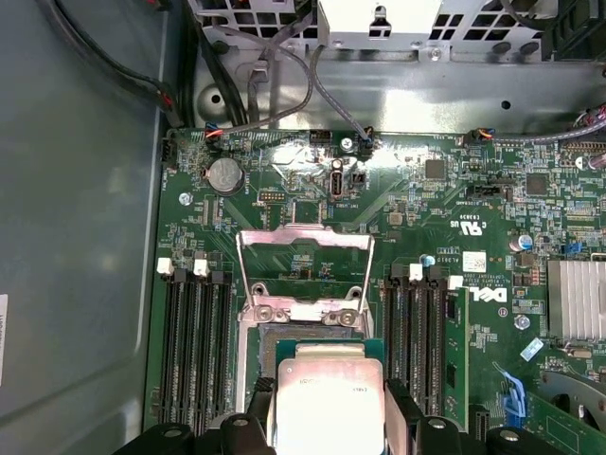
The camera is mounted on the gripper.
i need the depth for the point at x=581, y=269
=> Roughly 19.9 centimeters.
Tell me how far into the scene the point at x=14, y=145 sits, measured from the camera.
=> Somewhere near 12.1 centimeters.
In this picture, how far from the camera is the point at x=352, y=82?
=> Depth: 24.0 centimeters.
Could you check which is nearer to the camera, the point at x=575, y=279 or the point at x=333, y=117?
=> The point at x=575, y=279 is the nearer one.
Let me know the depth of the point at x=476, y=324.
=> It's 21.0 centimeters away.
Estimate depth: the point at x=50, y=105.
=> 13.6 centimeters, roughly.
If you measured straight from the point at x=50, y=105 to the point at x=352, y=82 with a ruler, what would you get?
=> They're about 17.0 centimeters apart.
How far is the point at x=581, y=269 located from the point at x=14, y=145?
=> I get 26.1 centimeters.
